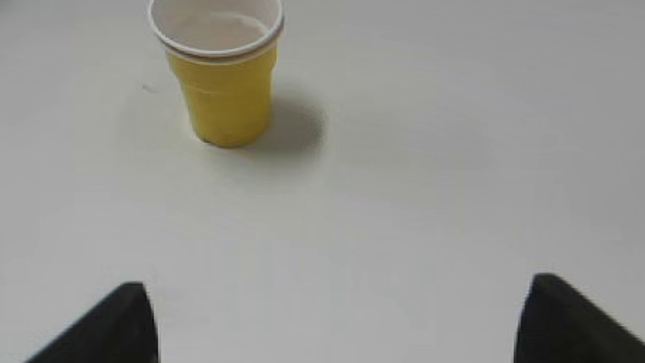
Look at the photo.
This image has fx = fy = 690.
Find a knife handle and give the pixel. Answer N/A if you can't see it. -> N/A
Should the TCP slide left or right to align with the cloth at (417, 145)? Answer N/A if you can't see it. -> N/A
